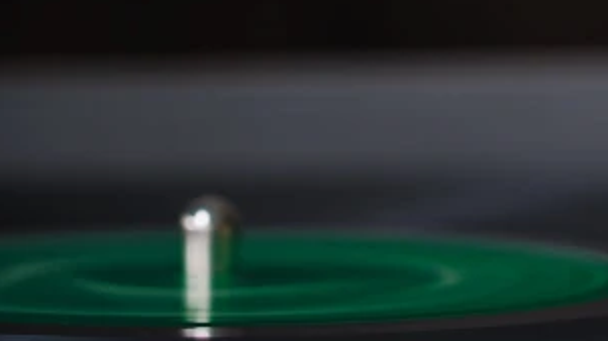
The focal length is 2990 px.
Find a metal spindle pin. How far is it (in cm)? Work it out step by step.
Location: (207, 253)
Edge pixels: (196, 323), (215, 196)
Size in the image = √((215 − 196)² + (323 − 196)²) = 128 px
Actual size ≈ 1.5 cm
Distance = focal length × actual size / size in the image = 2990 × 1.5 / 128 = 35.0 cm
